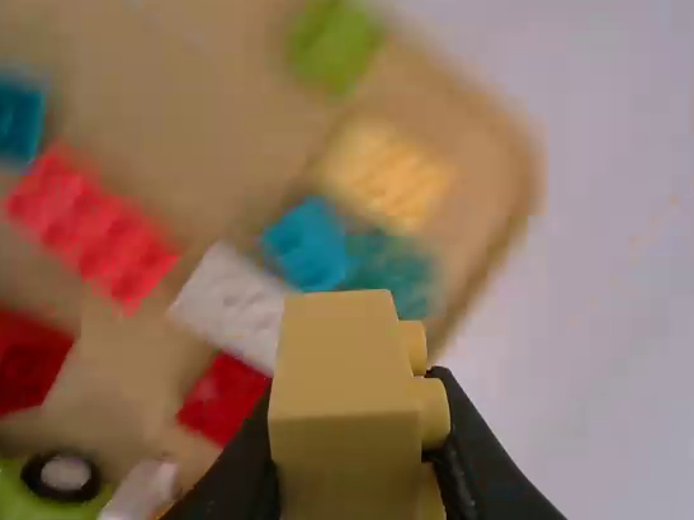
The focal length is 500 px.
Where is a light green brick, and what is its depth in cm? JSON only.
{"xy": [334, 38], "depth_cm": 18.9}
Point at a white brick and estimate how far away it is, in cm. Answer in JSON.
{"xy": [232, 306], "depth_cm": 18.9}
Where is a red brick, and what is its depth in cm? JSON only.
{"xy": [89, 228], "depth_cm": 18.1}
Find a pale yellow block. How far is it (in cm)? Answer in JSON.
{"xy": [348, 400], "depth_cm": 6.3}
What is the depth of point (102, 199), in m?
0.181
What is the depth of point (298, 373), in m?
0.069
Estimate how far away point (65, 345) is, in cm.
19.0
